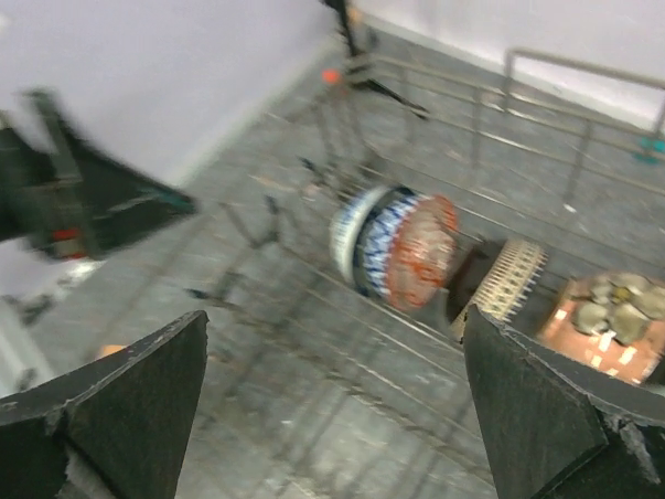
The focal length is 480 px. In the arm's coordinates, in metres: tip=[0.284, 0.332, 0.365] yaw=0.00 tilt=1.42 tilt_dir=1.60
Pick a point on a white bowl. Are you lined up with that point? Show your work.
White bowl: at (350, 218)
Going straight down, the gripper lands at: (415, 470)
Error right in the picture ≈ -0.037 m
Error up in the picture ≈ 0.209 m
Picture right, in the arm's axes = (cos(yaw), sin(yaw)) = (cos(0.00), sin(0.00)) = (1.000, 0.000)
Picture up, in the arm's axes = (-sin(yaw), cos(yaw)) = (0.000, 1.000)
Move = error right × picture right + error up × picture up = -0.037 × (1.000, 0.000) + 0.209 × (0.000, 1.000) = (-0.037, 0.209) m
New position = tip + move = (0.284, 0.332) + (-0.037, 0.209) = (0.247, 0.541) m
Length of the move = √((-0.037)² + 0.209²) = 0.212 m
Lined up (within 0.02 m)? 0.212 ≥ 0.02, so no
